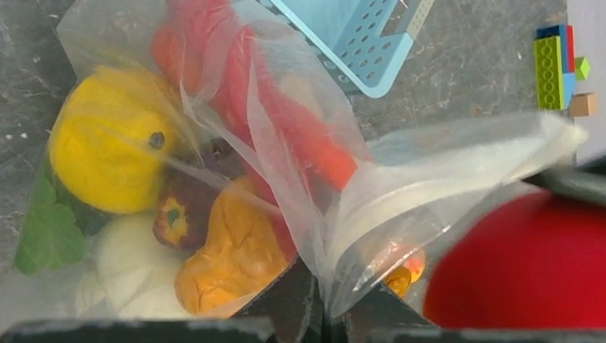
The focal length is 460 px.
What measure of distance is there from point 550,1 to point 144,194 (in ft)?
2.10

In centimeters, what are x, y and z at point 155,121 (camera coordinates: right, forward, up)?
(-6.7, 21.7, 2.3)

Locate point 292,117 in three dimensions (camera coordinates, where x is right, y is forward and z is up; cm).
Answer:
(-0.3, 14.1, 1.6)

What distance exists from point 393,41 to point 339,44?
67mm

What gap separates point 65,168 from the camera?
0.740 ft

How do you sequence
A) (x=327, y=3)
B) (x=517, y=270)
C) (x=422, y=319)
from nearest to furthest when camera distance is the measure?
1. (x=422, y=319)
2. (x=517, y=270)
3. (x=327, y=3)

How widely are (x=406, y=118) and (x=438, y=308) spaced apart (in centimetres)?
34.4

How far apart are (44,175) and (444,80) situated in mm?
389

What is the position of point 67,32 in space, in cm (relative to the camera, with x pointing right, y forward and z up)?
(-13.3, 27.2, 7.9)

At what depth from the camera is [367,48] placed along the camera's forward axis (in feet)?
1.20

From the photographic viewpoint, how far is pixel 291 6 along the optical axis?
1.241ft

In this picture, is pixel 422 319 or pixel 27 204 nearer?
pixel 422 319

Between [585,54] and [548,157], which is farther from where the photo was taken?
[585,54]

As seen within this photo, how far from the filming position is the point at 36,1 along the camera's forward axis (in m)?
0.28

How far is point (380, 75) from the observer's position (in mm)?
329

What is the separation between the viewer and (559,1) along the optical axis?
2.123 feet

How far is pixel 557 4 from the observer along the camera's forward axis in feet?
2.10

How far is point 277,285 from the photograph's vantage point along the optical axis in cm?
9.5

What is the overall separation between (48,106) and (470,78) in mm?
425

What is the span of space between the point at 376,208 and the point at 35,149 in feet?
0.82

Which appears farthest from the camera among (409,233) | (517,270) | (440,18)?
(440,18)

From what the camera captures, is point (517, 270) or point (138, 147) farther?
point (138, 147)

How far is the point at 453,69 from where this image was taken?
506mm
